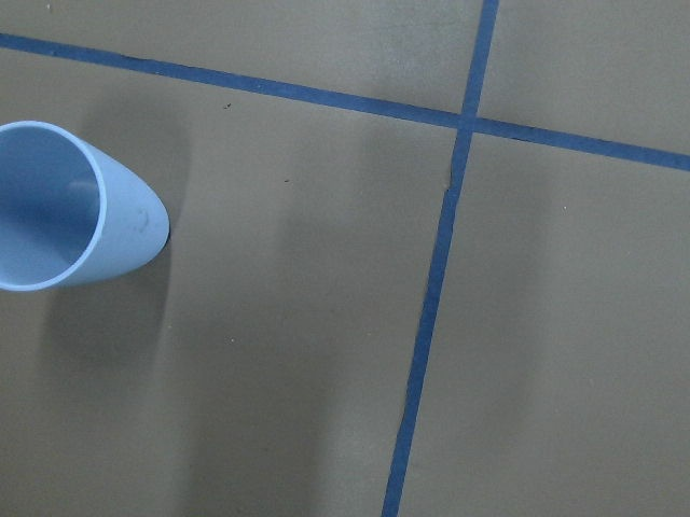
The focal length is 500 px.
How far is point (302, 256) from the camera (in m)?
0.328
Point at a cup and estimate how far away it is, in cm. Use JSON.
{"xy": [82, 221], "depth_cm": 31.2}
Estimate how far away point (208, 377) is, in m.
0.327
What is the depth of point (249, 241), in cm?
33.0
